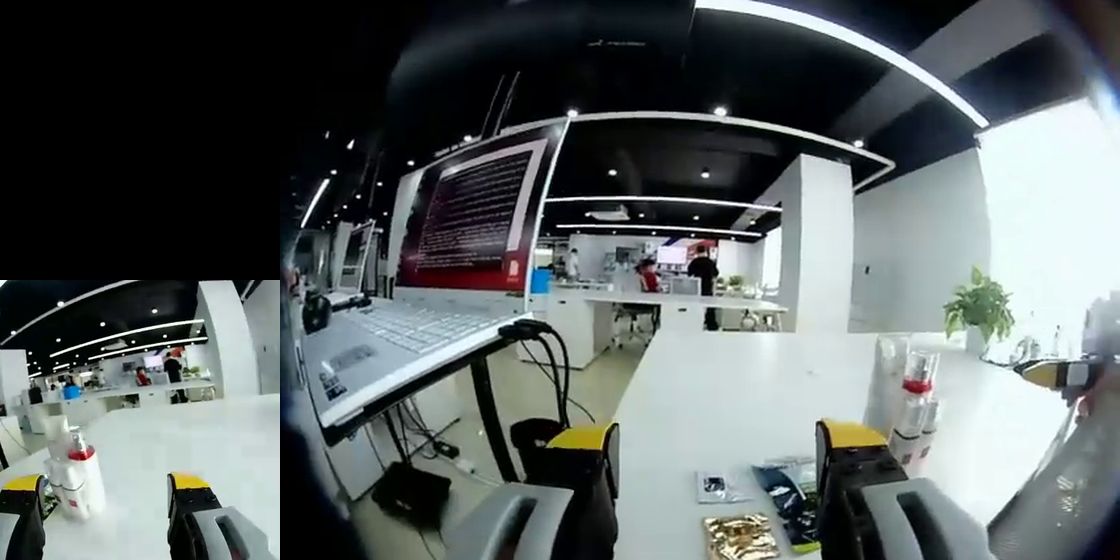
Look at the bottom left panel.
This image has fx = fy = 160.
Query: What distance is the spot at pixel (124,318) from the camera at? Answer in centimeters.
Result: About 371 cm.
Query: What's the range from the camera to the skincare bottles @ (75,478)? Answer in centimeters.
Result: About 22 cm.
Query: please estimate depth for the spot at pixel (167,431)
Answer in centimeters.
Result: About 65 cm.
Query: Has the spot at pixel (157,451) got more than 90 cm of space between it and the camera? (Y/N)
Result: N.
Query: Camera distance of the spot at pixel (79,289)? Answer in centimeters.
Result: About 210 cm.
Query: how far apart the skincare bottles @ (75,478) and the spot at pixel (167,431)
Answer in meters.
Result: About 0.48 m.
